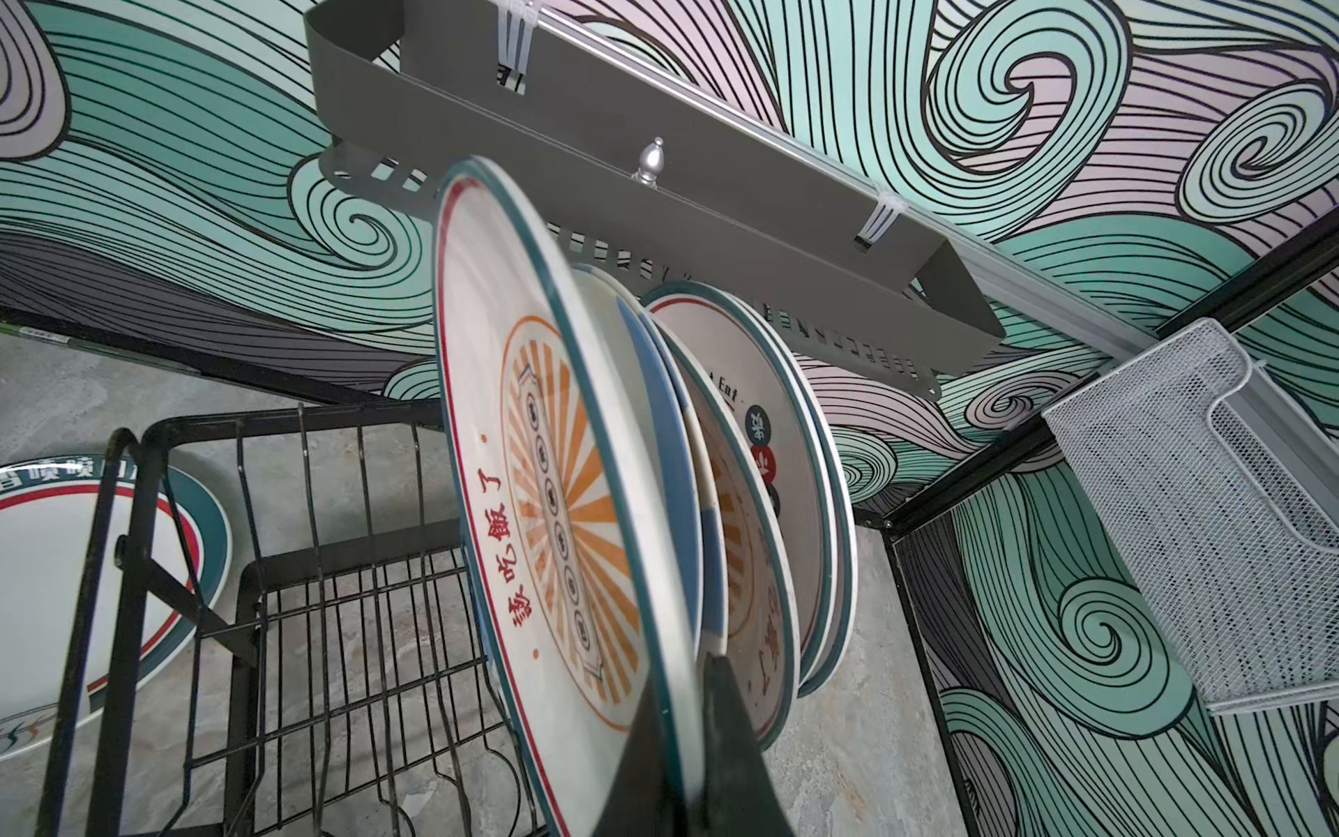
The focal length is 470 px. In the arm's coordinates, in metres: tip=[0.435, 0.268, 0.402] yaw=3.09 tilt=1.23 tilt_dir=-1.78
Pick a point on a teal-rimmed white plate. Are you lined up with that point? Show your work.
Teal-rimmed white plate: pixel (565, 524)
Spot straight below the gripper: (577, 751)
Error right in the image ≈ -0.023 m
Error up in the image ≈ 0.051 m
Image right, in the arm's axes = (cos(yaw), sin(yaw)) = (cos(3.09), sin(3.09)) = (-0.999, 0.052)
Image up, in the arm's axes = (-sin(yaw), cos(yaw)) = (-0.052, -0.999)
Move = error right × image right + error up × image up = -0.023 × (-0.999, 0.052) + 0.051 × (-0.052, -0.999) = (0.020, -0.052) m
New position = tip + move = (0.435, 0.268) + (0.020, -0.052) = (0.455, 0.216) m
Distance to move = √(0.020² + (-0.052)²) = 0.056 m
Lined up (within 0.02 m)? 0.056 ≥ 0.02, so no
